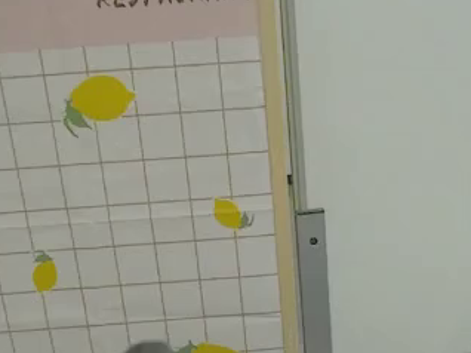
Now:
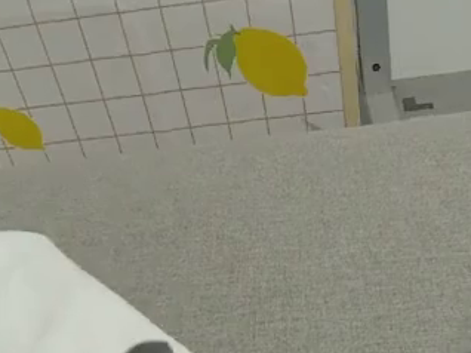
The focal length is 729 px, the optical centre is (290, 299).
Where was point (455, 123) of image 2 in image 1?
out of view
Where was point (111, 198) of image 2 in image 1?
out of view
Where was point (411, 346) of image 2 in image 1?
out of view
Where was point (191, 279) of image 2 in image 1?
out of view
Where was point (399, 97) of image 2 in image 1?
out of view
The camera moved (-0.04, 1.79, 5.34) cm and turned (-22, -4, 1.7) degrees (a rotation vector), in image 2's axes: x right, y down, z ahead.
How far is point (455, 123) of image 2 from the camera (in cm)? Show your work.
Match in image 1: out of view, so can't triangulate
Depth by eye ≈ 40.7 cm
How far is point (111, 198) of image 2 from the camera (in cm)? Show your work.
Match in image 1: out of view, so can't triangulate
Depth by eye ≈ 36.9 cm
